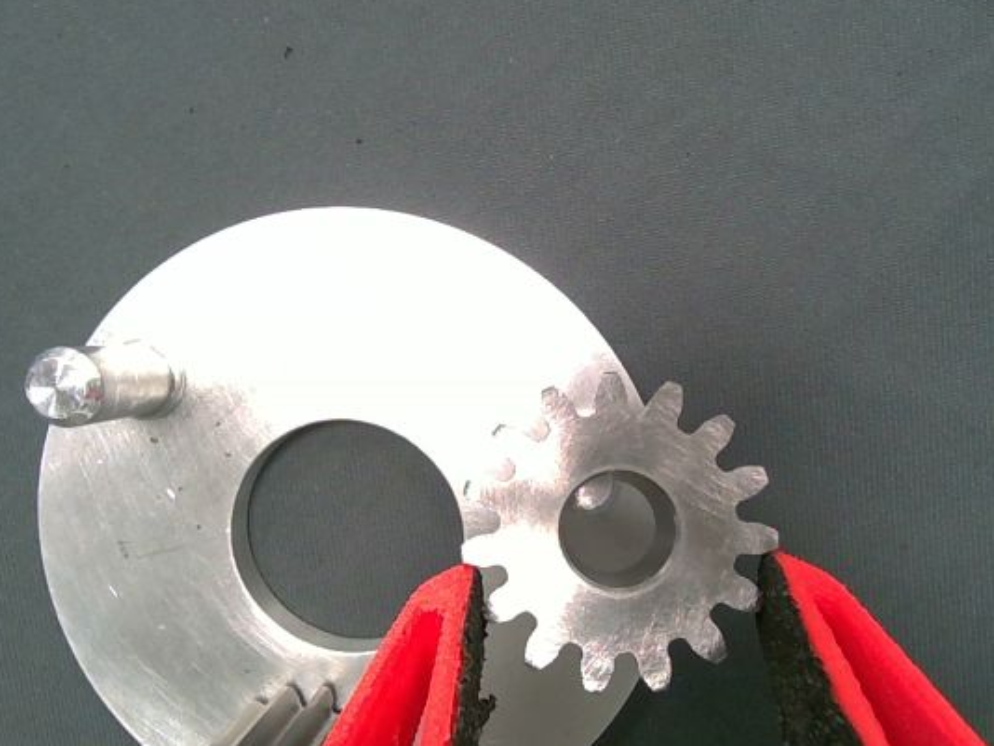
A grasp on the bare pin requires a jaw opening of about 1.4 centimetres.
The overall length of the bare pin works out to 3.0 centimetres.
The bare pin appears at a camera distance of 12.2 centimetres.
